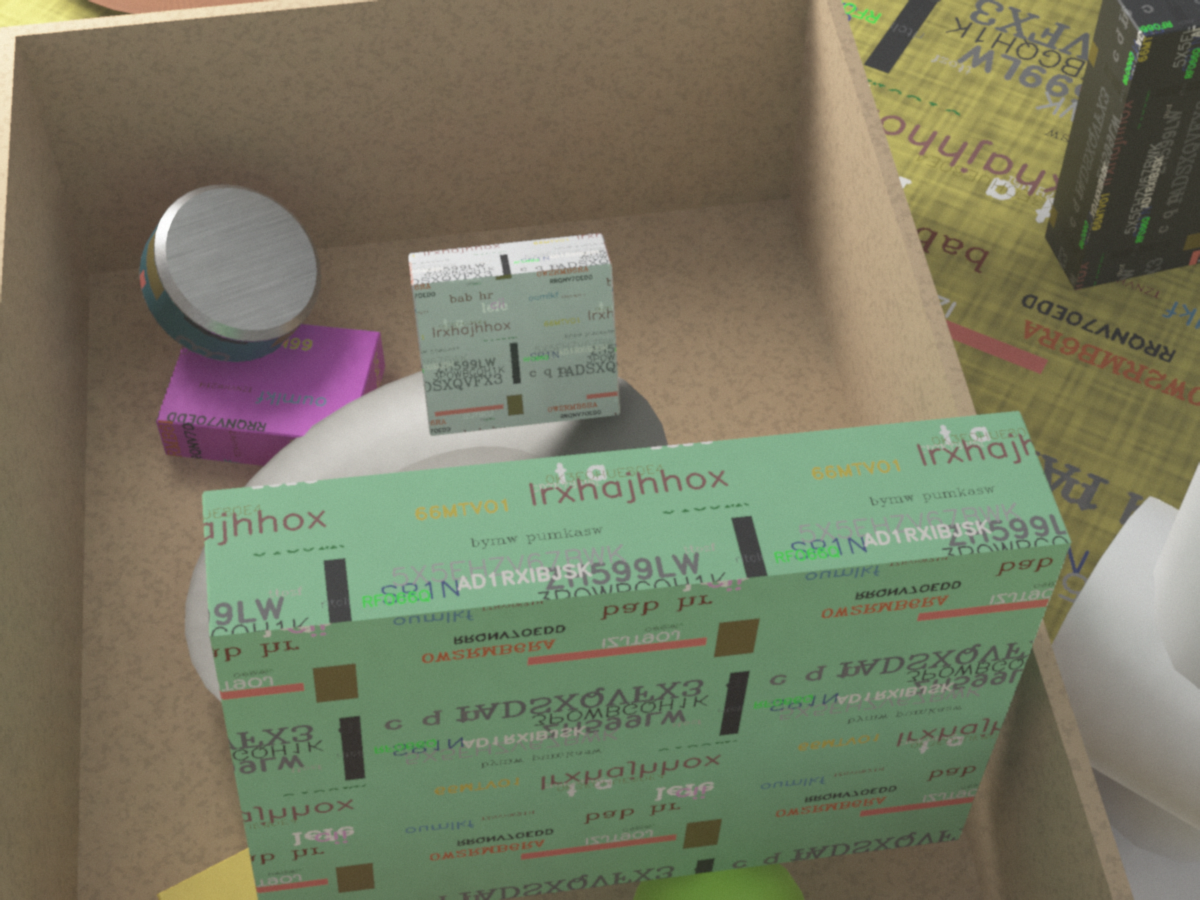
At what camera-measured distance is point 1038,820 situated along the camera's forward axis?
2.480 ft

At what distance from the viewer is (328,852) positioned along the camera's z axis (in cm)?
71.8

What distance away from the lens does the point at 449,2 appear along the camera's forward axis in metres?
0.97

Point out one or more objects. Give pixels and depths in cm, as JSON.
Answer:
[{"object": "box", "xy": [625, 657], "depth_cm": 65.2}]

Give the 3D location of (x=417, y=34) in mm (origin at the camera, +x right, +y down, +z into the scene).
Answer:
(-90, -204, 980)

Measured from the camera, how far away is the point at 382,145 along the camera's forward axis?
3.396ft

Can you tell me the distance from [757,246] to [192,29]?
12.72 inches

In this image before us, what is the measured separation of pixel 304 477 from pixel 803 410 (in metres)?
0.26

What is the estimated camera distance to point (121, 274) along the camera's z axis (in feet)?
3.54

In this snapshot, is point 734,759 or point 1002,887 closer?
point 734,759

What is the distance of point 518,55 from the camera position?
100.0 cm

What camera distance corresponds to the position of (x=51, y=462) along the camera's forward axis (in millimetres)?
914

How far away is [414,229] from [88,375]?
19.1 cm

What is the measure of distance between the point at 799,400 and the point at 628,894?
11.27 inches

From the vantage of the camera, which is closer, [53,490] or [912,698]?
[912,698]

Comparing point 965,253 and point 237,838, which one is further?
point 965,253

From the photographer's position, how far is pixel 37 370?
90.7cm

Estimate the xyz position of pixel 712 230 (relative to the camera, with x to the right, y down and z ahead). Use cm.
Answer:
(6.2, -12.1, 109.5)
